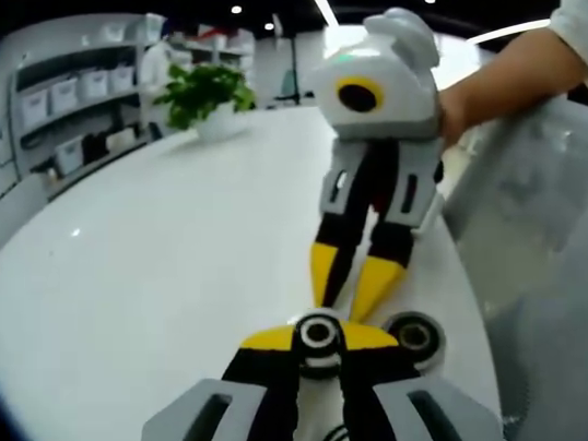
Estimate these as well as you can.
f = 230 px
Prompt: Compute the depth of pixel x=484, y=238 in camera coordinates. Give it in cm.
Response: About 18.1 centimetres from the camera.

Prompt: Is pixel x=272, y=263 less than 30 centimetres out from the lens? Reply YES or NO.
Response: YES

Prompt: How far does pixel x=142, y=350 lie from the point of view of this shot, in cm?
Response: It's about 12.8 centimetres away.

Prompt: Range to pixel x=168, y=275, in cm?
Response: It's 20.0 centimetres away.

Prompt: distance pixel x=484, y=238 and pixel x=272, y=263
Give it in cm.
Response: Best guess: 21.8 centimetres.

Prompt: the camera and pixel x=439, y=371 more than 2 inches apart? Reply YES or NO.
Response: YES

